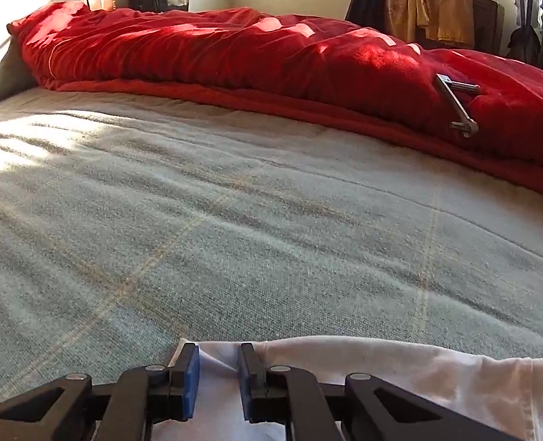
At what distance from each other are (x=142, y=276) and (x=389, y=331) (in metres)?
0.141

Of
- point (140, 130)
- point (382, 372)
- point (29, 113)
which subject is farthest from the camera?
point (29, 113)

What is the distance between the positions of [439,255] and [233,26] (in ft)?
2.057

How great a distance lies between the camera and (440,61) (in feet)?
1.951

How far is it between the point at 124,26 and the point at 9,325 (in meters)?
0.759

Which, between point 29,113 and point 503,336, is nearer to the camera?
point 503,336

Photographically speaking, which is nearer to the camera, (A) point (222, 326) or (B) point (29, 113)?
(A) point (222, 326)

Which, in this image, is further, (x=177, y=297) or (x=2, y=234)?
(x=2, y=234)

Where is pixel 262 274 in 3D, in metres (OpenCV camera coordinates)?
(-0.005, 0.031, 0.208)

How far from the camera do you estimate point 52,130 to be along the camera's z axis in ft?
1.387

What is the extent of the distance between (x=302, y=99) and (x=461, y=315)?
37.3cm

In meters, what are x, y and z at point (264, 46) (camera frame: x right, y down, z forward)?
(-0.003, -0.259, 0.494)

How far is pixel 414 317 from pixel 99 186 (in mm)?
262

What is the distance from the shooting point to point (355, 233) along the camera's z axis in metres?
0.250

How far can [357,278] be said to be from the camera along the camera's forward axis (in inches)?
8.25

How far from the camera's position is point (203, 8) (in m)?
1.867

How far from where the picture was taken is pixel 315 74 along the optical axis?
1.520ft

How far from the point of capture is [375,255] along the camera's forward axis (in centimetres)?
23.0

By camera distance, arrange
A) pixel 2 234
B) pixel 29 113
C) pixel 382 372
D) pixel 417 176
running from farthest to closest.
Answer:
pixel 29 113 > pixel 417 176 > pixel 2 234 > pixel 382 372

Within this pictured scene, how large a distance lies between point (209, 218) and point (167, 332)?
4.18 inches

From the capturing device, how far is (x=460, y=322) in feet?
0.599

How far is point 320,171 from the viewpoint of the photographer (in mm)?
331

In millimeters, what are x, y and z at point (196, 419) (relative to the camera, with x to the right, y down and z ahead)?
(-25, 70, 112)
